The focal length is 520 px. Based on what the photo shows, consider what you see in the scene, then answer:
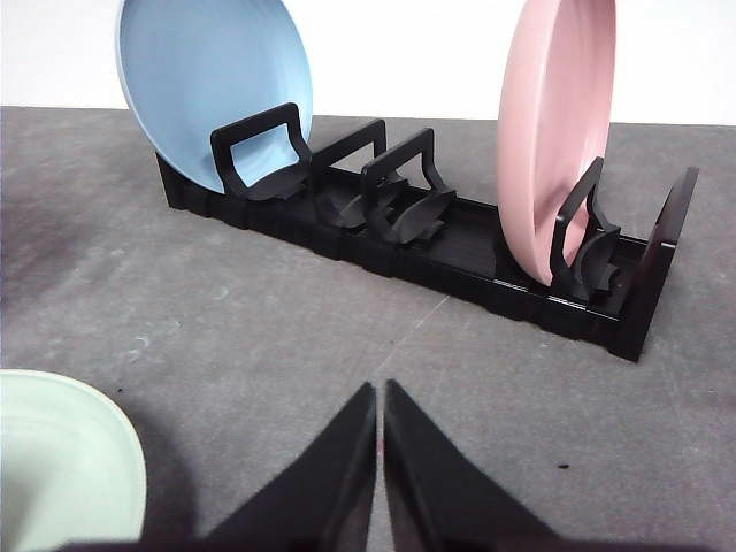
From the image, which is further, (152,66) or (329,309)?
(152,66)

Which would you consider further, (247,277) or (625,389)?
(247,277)

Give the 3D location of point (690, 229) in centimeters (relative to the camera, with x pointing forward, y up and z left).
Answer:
(43.9, 3.8, -26.2)

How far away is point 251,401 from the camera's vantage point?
281 millimetres

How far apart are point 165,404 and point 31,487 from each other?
0.223ft

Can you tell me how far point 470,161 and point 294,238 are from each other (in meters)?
0.248

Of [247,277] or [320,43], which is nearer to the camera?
[247,277]

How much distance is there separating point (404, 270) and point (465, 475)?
11.52 inches

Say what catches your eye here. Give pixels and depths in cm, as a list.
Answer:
- green plate [62,472]: 23.7 cm

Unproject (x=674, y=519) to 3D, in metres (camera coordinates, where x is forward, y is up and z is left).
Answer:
(0.224, -0.105, -0.127)

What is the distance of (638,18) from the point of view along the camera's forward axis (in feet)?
1.981

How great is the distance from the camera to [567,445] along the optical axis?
256mm

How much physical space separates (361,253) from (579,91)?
19.2 cm

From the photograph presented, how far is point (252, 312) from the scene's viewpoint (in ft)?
1.140

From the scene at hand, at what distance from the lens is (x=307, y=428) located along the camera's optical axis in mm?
266

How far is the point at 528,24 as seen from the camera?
9.65 inches

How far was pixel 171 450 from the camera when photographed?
0.839 ft

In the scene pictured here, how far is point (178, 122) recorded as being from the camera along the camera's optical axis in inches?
16.82
